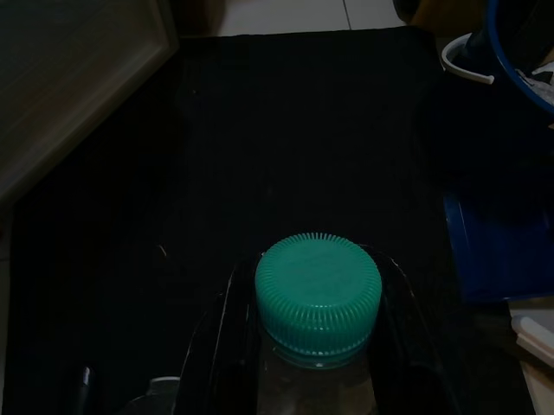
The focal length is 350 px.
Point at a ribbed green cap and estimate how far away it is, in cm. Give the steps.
Location: (318, 295)
Opposite edges: (256, 301), (379, 301)
Size in the image = 379 - 256 = 123 px
True size: about 2.4 cm
Distance from the camera = focal length * true size / size in the image = 350 * 2.4 / 123 = 6.8 cm
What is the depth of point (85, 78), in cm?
59.6
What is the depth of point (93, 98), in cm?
63.7
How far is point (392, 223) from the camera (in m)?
0.72
